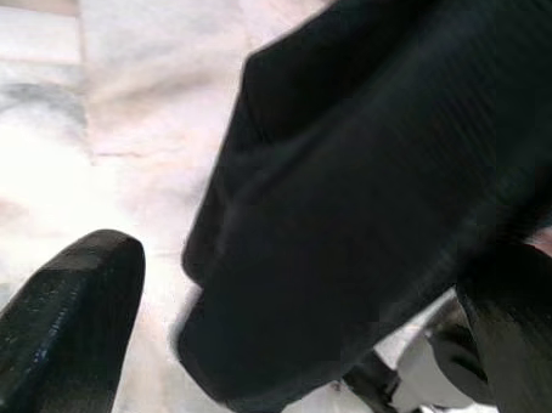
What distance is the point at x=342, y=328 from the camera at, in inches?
3.9

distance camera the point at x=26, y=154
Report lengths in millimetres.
785

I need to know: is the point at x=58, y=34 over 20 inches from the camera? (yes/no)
Yes

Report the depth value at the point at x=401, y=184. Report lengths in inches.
3.2

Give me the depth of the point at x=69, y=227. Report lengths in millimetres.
751

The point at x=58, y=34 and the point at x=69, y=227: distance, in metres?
0.387

